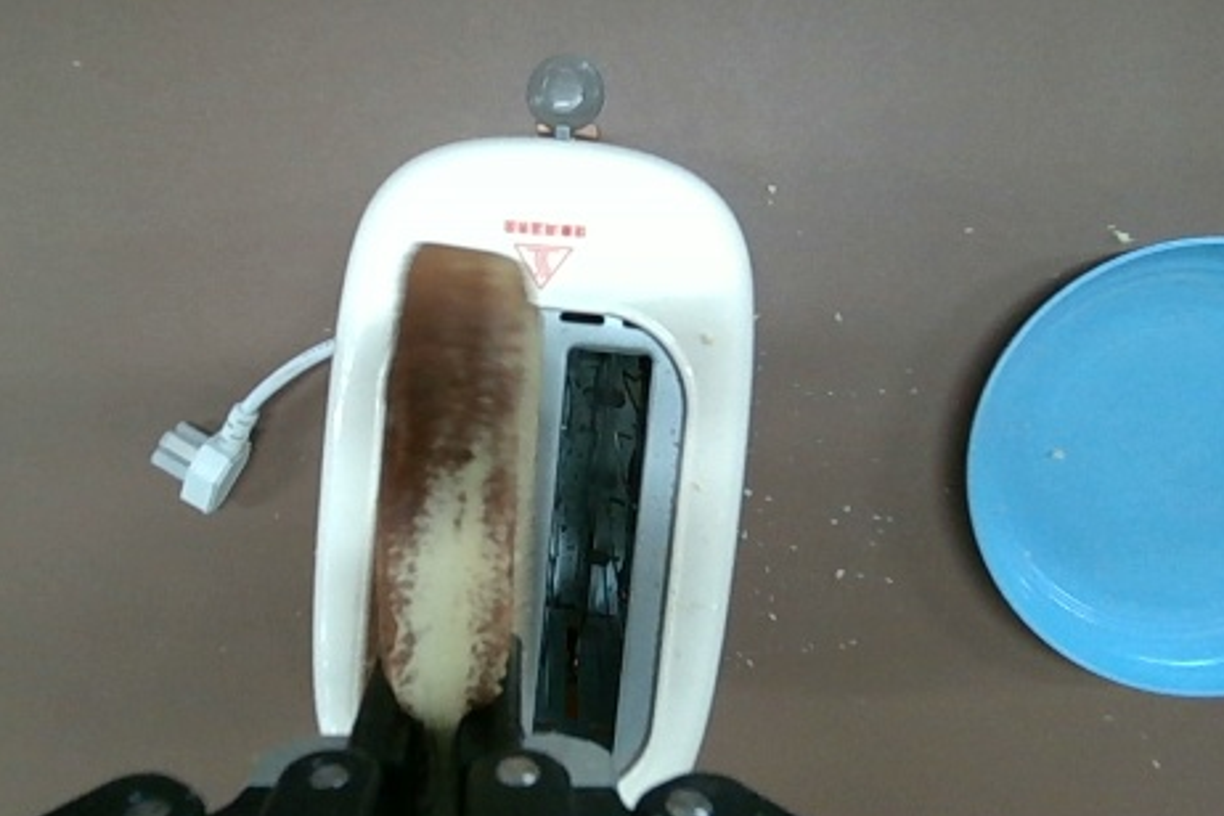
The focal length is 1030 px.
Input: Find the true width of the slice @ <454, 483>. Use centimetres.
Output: 2.1 centimetres
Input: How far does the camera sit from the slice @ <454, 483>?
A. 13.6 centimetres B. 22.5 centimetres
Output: A
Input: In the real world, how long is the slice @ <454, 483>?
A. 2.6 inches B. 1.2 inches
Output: A
